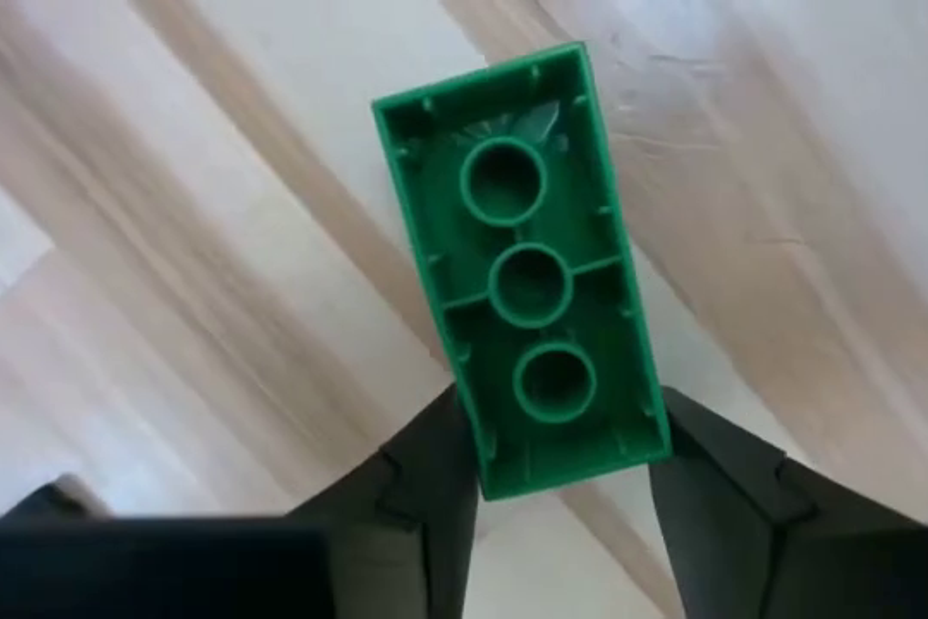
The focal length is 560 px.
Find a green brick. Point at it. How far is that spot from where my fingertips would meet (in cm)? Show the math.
Where the fingertips would meet: at (566, 406), depth ≈ 10.9 cm
Green brick: at (495, 143), depth ≈ 8.1 cm
Ahead = object depth - fingertip depth = 8.1 - 10.9 = -2.8 cm
Right of the fingertips ≈ -1.3 cm
Down from the fingertips ≈ -4.3 cm
Straight-line distance = √(ahead² + right² + down²) = √((-2.8)² + (-1.3)² + (-4.3)²) = 5.3 cm
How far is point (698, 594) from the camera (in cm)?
8.0
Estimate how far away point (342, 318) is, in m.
0.11
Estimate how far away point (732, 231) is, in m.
0.10
